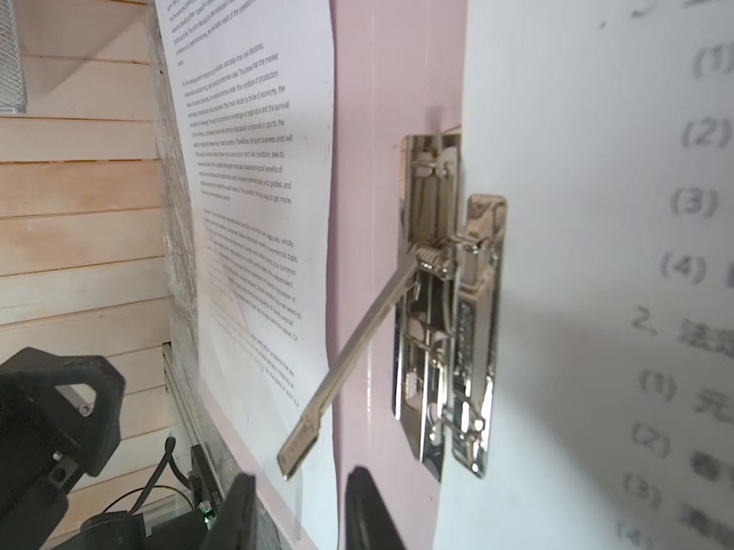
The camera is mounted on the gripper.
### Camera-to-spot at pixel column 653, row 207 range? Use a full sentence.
The camera sees the spot at pixel column 653, row 207 at a depth of 7.9 cm.

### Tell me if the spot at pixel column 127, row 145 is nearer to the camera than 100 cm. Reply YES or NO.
YES

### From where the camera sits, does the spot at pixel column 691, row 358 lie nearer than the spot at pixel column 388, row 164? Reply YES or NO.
YES

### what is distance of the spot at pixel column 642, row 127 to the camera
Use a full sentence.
From the viewpoint of this photo, the spot at pixel column 642, row 127 is 7.8 cm away.

